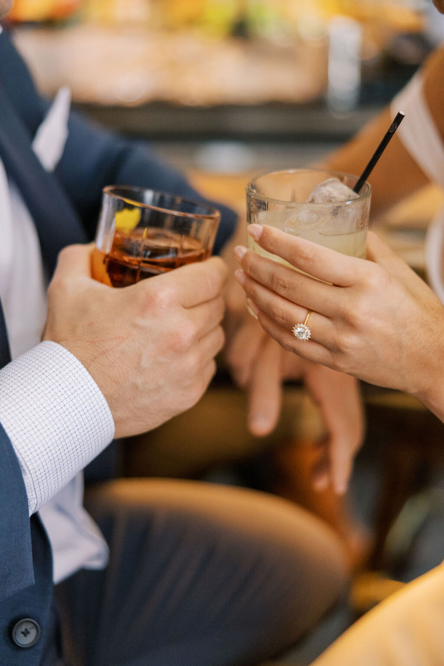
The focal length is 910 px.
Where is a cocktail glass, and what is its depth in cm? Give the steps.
Pixel: (149, 234)
Endpoints: (96, 246), (220, 218)
Span in pixels = sqrt((220 - 96)^2 + (246 - 218)^2) = 127 px
Real span ≈ 9.2 cm
Distance = focal length * real span / span in pixels = 910 * 9.2 / 127 = 65.9 cm
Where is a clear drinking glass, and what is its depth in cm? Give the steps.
Pixel: (309, 217)
Endpoints: (247, 194), (367, 225)
Span in pixels = sqrt((367 - 247)^2 + (225 - 194)^2) = 124 px
Real span ≈ 8.2 cm
Distance = focal length * real span / span in pixels = 910 * 8.2 / 124 = 60.2 cm
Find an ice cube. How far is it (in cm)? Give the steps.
Pixel: (331, 192)
Endpoints: (309, 195), (358, 194)
Span in pixels = sqrt((358 - 309)^2 + (195 - 194)^2) = 49 px
Real span ≈ 3.3 cm
Distance = focal length * real span / span in pixels = 910 * 3.3 / 49 = 61.3 cm
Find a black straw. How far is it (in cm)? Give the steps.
Pixel: (379, 152)
Endpoints: (355, 191), (402, 113)
Span in pixels = sqrt((402 - 355)^2 + (191 - 113)^2) = 91 px
Real span ≈ 6.0 cm
Distance = focal length * real span / span in pixels = 910 * 6.0 / 91 = 60.0 cm
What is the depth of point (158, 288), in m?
0.612
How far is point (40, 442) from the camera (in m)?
0.593
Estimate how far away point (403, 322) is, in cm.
57.5
